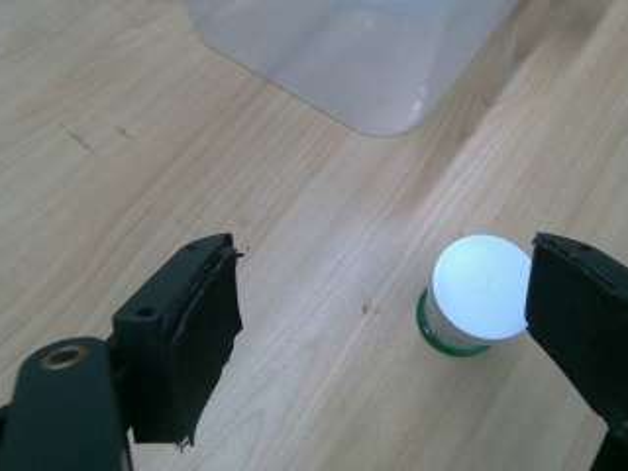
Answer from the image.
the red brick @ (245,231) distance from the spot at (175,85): no red brick visible
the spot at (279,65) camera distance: 27.2 centimeters
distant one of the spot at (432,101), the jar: the spot at (432,101)
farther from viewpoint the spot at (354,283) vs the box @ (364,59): the box @ (364,59)
